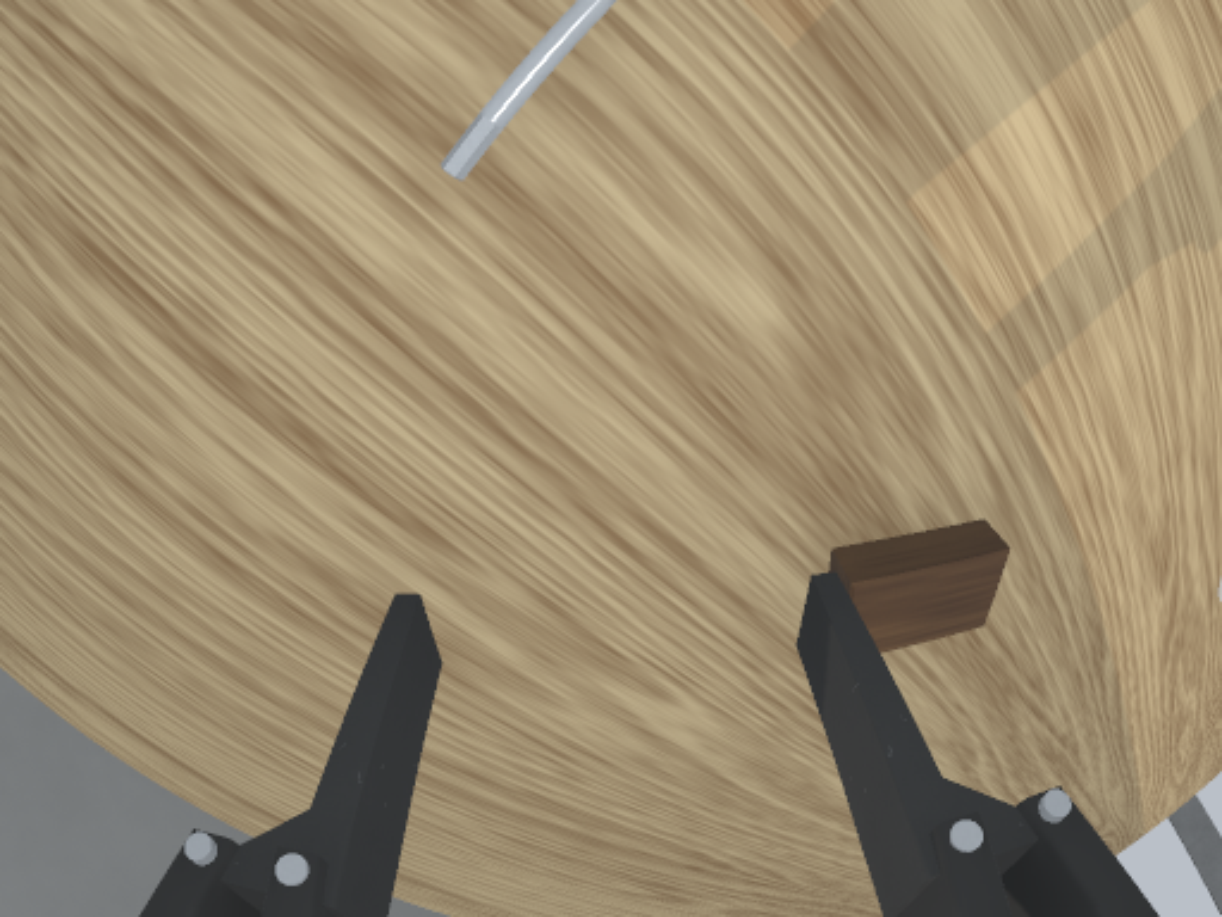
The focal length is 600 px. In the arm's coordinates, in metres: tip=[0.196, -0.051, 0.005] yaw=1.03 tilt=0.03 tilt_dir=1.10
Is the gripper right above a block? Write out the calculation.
Block: at (922, 581)
Going straight down, the gripper lands at: (611, 554)
Error right in the image ≈ 0.069 m
Error up in the image ≈ -0.005 m
Image right, in the arm's axes = (cos(yaw), sin(yaw)) = (cos(1.03), sin(1.03)) = (0.515, 0.857)
Image up, in the arm's axes = (-sin(yaw), cos(yaw)) = (-0.857, 0.515)
Move = error right · image right + error up · image up = 0.069 · (0.515, 0.857) + (-0.005) · (-0.857, 0.515) = (0.040, 0.057) m
Target = tip + move = (0.196, -0.051) + (0.040, 0.057) = (0.236, 0.006) m
Length of the move = √(0.040² + 0.057²) = 0.070 m
Lined up (within 0.02 m)? 0.070 ≥ 0.02, so no
